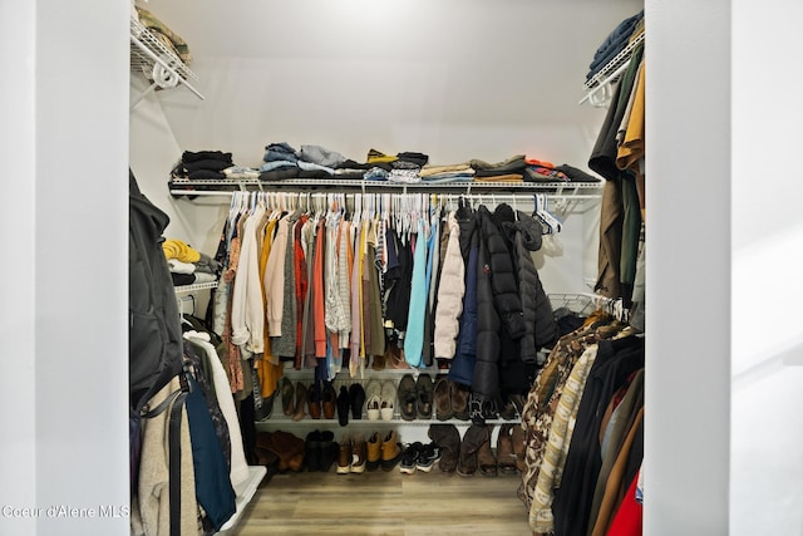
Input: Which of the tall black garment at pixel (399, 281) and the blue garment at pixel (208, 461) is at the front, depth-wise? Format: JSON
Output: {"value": "blue garment"}
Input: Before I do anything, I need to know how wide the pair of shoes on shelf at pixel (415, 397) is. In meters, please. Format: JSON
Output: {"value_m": 0.18}
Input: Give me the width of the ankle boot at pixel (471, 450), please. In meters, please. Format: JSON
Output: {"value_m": 0.09}
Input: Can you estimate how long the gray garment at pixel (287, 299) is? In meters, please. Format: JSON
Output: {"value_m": 0.63}
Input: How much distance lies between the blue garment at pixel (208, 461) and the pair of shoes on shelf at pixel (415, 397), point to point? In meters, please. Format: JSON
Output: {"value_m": 1.18}
